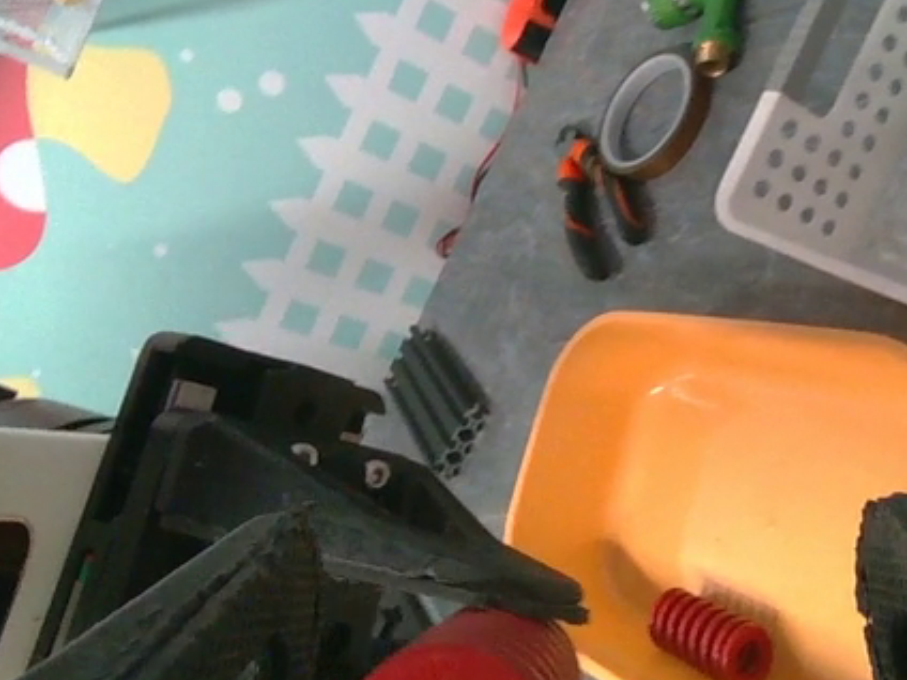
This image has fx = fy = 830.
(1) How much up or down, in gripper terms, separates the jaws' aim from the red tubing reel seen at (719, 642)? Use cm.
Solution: Down by 23.3cm.
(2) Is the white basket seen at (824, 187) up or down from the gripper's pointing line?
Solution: Down.
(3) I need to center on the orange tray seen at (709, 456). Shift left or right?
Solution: Right.
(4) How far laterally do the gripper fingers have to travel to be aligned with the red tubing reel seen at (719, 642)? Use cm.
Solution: Right by 6.5cm.
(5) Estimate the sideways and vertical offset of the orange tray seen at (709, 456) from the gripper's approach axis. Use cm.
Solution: Right by 7.2cm, then down by 21.4cm.
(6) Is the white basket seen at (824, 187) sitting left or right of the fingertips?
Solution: Right.
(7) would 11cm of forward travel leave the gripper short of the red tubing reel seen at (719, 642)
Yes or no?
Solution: Yes.
